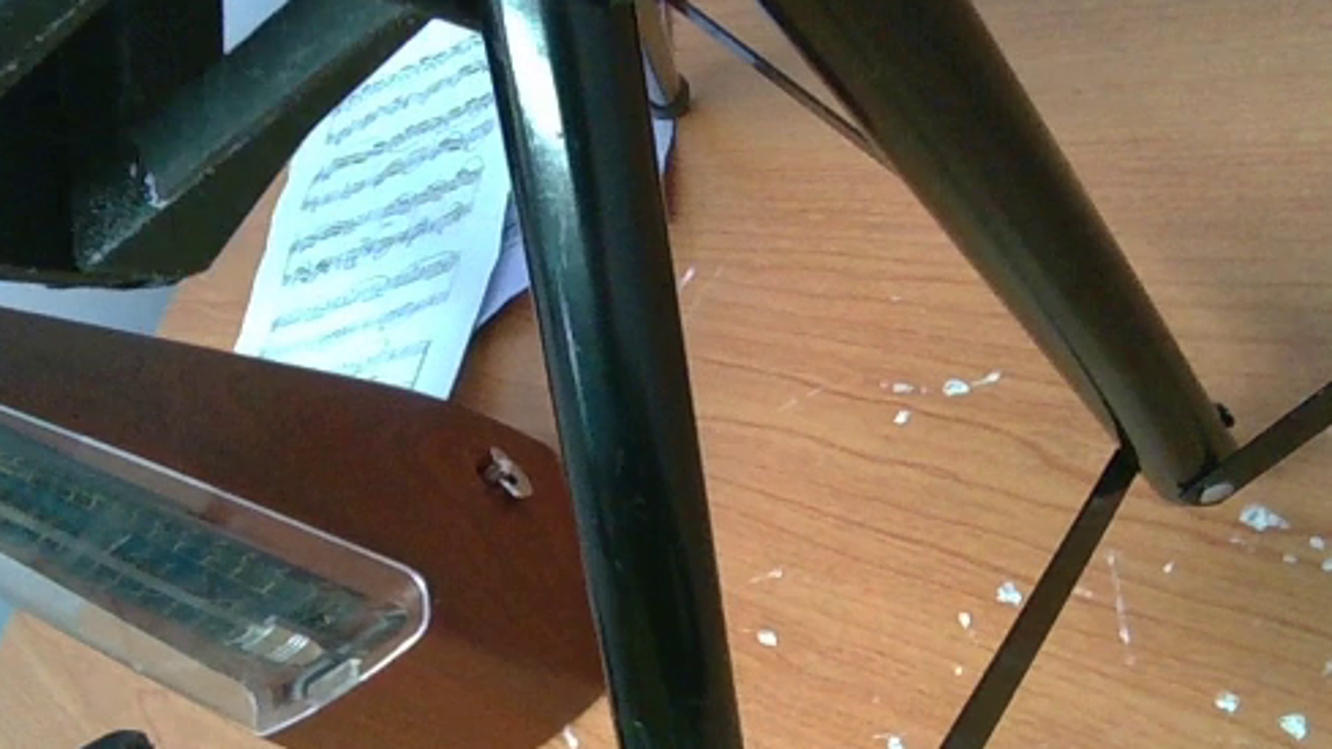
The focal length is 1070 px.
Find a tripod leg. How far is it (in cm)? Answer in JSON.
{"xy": [565, 53], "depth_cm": 8.9}
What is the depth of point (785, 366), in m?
0.327
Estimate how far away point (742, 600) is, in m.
0.304
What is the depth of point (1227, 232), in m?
0.255
